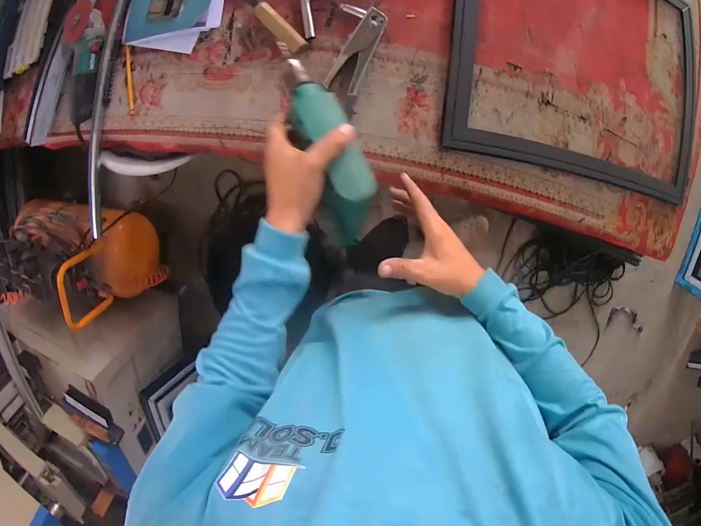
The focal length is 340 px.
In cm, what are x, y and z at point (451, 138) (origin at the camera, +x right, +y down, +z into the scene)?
(15.9, -20.2, 50.5)

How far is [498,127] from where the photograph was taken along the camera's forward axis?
0.489 meters

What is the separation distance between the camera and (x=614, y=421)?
0.265m

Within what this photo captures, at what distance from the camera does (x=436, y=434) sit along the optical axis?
22.8 centimetres

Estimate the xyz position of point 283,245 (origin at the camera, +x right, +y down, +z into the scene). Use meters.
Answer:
(-0.071, -0.018, 0.354)

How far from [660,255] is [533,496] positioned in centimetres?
67.5

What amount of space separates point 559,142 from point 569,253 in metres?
0.976

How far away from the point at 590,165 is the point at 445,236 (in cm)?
36.4

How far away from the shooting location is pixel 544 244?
1284mm

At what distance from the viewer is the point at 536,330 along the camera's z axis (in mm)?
362

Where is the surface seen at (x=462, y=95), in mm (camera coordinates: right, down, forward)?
(170, -265, 468)

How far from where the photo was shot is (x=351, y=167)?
14.33 inches

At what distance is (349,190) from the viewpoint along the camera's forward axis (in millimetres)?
361

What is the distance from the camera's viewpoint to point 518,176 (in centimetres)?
51.5

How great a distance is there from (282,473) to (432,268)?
280mm

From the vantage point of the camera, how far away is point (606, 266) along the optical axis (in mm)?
1242

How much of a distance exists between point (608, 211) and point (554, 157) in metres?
0.164

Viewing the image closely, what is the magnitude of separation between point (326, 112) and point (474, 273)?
261 mm
